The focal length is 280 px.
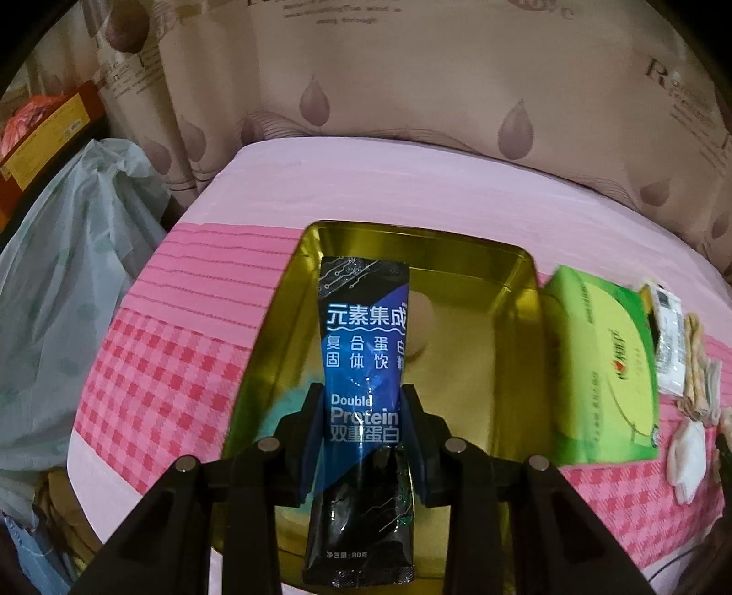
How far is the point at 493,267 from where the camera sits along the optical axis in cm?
20.4

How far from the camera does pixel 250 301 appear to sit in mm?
233

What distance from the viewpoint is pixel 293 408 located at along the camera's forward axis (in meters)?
0.158

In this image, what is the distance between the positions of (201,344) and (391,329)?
0.176m

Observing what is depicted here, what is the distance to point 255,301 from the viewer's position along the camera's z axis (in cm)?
23.2

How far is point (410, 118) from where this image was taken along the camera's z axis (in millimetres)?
311

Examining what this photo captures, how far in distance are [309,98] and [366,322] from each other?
0.386 metres

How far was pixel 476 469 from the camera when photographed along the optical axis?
64mm

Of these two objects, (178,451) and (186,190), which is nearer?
(178,451)

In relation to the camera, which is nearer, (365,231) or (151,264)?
(365,231)

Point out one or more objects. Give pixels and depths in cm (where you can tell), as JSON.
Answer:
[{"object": "gold tin tray", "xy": [513, 293], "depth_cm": 20.6}, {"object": "green tissue pack", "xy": [604, 371]}, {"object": "blue-and-black protein sachet", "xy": [364, 362], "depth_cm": 11.9}]

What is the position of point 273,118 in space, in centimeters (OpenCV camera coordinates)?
(-14.7, -32.9, 36.9)

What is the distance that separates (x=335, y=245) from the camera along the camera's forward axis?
0.726 feet

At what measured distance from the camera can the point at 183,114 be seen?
27.7cm

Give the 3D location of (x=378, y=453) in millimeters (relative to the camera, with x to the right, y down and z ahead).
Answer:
(6, 54, 100)

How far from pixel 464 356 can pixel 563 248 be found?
0.185m

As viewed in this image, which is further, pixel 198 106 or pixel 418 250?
pixel 198 106

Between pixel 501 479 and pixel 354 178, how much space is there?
1.084 feet
